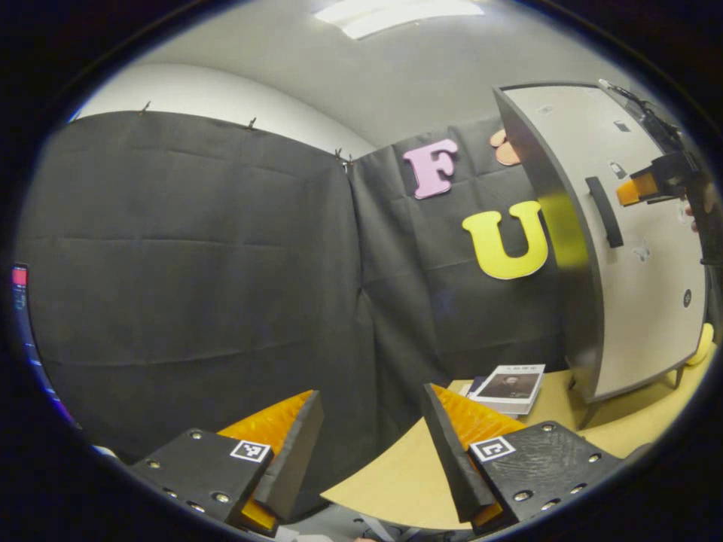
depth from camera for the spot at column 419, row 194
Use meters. Close to 1.133 meters.
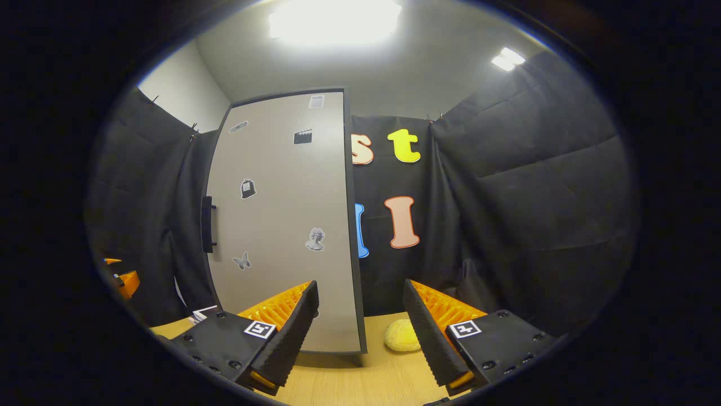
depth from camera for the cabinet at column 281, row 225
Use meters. Close to 0.338 meters.
